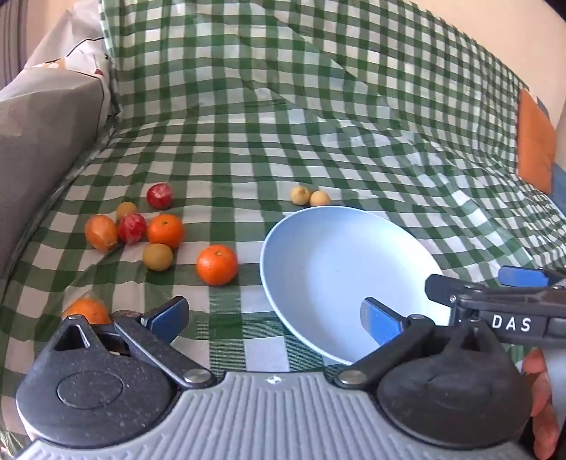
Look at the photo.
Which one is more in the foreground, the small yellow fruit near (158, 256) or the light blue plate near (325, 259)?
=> small yellow fruit
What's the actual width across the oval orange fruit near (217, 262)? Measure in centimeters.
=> 3.7
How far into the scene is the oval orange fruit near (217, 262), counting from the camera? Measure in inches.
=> 8.9
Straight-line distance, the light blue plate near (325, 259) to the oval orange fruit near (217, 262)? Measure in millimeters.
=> 117
